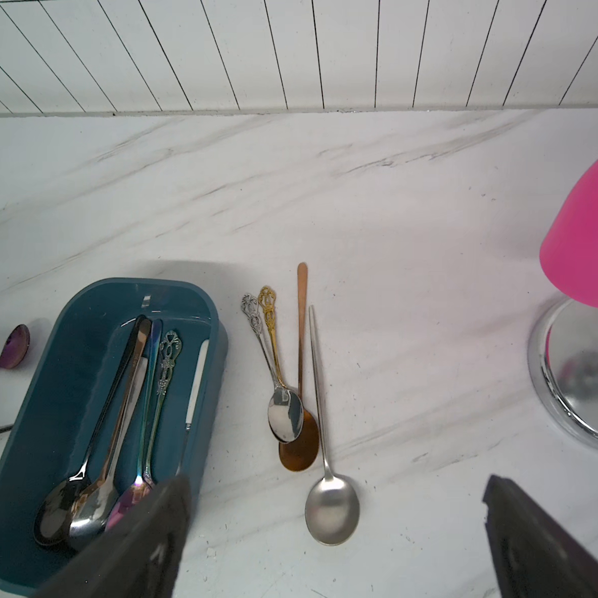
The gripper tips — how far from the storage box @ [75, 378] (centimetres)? 36.9cm.
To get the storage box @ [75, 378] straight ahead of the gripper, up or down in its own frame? Down.
